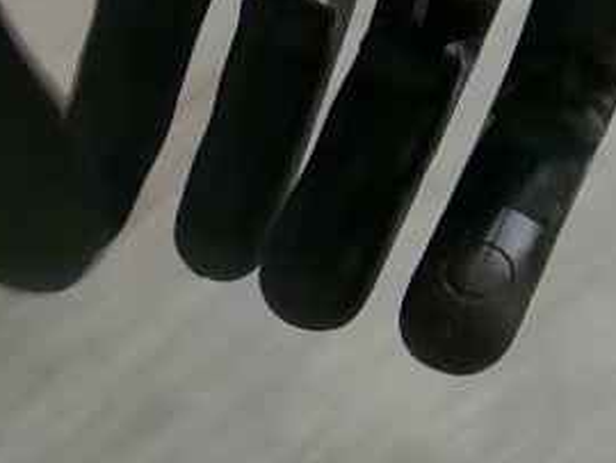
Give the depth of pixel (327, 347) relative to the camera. Around 630 mm
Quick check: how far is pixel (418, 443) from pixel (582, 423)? Around 118 mm
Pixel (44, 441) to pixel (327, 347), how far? Around 204 mm
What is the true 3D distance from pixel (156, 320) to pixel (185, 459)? Around 99 mm
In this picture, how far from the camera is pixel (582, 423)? Around 641 mm
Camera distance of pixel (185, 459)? Around 582 mm
